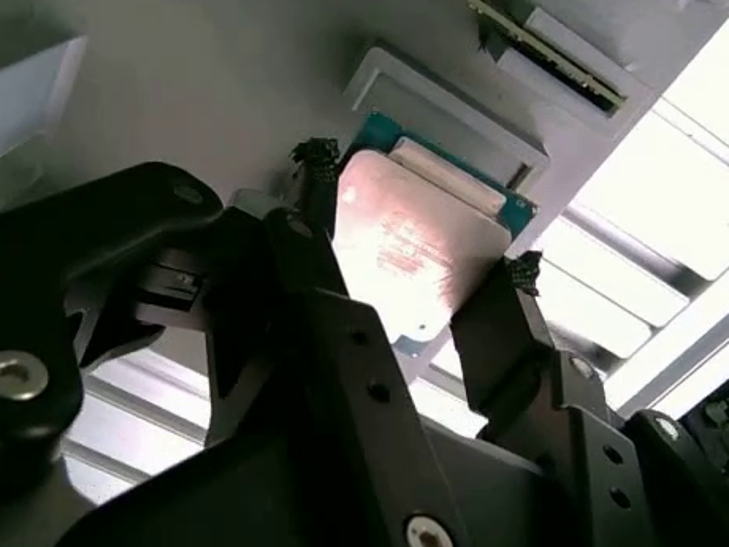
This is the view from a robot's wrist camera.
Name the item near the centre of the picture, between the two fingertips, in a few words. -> Metal-topped chip on a teal board
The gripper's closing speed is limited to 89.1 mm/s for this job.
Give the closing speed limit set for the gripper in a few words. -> 89.1 mm/s
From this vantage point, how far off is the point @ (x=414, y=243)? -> 14.4 centimetres
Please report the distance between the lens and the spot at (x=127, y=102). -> 18.0 centimetres
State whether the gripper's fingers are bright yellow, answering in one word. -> No
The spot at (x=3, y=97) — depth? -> 14.7 centimetres
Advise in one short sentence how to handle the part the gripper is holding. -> Hold it gently by its edges and avoid bending the board.
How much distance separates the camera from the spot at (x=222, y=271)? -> 10.5 centimetres
